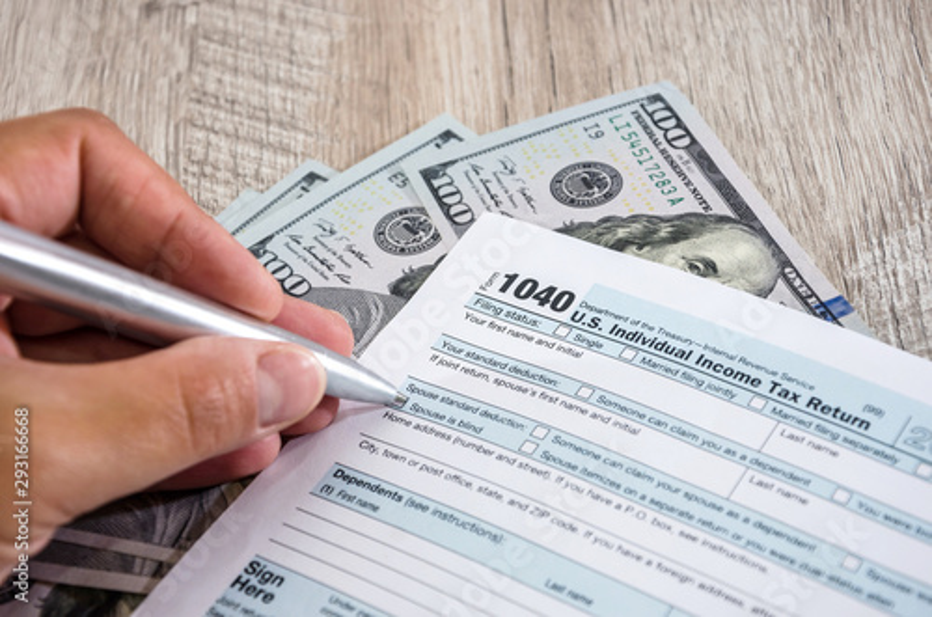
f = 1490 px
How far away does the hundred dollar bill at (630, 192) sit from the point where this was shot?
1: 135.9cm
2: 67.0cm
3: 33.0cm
3
